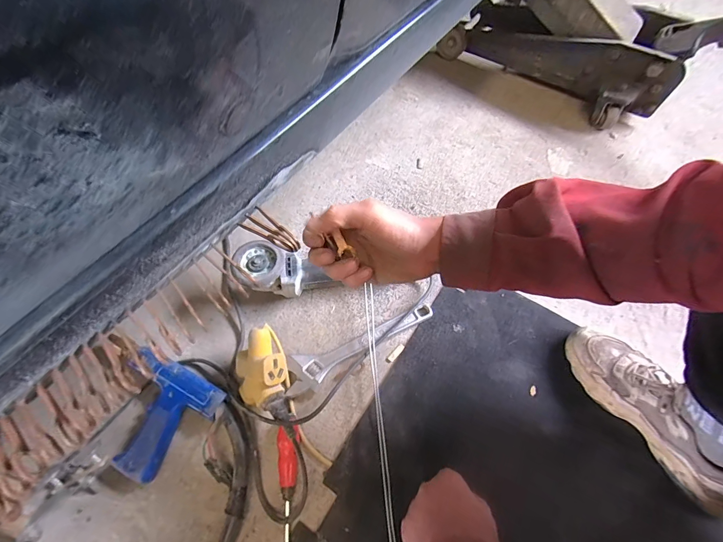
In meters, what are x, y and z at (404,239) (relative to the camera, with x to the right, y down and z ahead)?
(0.037, -0.028, 0.284)

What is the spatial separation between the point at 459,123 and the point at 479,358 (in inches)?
23.82

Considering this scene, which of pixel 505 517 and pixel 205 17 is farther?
pixel 505 517

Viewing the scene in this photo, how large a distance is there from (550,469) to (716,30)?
956 millimetres

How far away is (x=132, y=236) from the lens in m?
0.201

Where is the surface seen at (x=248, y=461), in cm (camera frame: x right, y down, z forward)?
(-16.5, 27.8, 47.8)

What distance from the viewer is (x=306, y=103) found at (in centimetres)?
26.0

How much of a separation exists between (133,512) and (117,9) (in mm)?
617

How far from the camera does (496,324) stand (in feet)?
1.906

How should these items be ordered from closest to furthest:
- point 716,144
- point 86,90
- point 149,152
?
point 86,90
point 149,152
point 716,144

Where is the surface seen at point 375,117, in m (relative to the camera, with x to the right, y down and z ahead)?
(0.036, -0.393, 0.838)

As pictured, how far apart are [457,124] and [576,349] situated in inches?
23.78

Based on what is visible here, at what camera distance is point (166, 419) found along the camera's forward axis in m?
0.484

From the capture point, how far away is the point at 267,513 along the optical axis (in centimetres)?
45.9

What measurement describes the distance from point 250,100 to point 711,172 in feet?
0.992

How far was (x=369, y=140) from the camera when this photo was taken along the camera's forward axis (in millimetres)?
802

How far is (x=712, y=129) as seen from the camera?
845 millimetres

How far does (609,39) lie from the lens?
29.09 inches

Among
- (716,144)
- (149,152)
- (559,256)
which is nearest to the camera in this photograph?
(149,152)

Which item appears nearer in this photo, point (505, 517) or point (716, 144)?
point (505, 517)

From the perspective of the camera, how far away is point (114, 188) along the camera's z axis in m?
0.160

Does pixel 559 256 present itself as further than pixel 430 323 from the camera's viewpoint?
No

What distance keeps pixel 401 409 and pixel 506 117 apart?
0.780m
